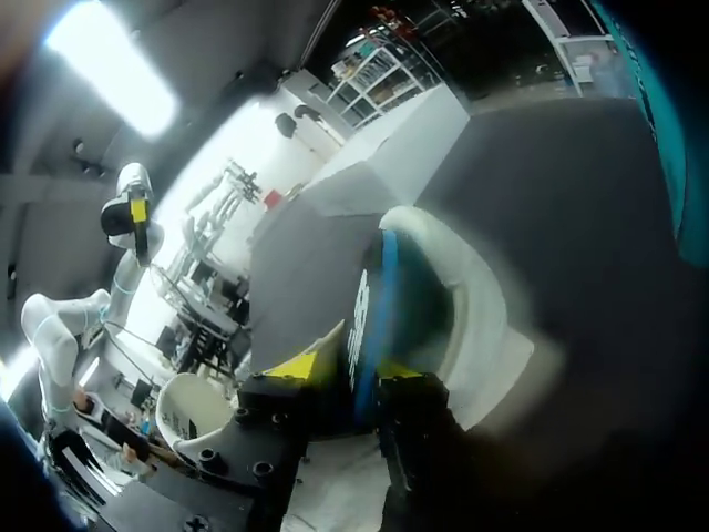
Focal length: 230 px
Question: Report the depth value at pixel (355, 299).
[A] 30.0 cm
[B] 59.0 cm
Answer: A

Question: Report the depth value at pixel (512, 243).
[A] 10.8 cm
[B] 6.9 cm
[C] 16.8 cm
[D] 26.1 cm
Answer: C

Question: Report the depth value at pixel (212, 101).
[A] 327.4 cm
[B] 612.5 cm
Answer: A

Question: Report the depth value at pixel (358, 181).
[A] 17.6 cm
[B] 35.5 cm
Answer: B

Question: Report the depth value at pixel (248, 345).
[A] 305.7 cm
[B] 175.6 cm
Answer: B

